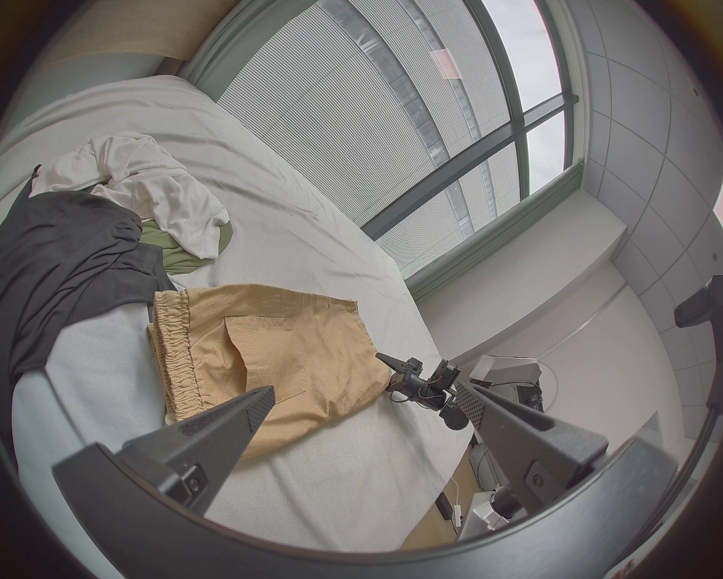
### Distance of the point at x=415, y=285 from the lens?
About 1.97 m

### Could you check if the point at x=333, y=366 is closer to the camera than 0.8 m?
Yep

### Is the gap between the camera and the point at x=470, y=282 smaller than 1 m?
Nope

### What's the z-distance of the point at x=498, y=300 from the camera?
About 1.74 m

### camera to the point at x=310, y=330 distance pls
About 0.38 m

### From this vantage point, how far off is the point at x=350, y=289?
About 0.65 m

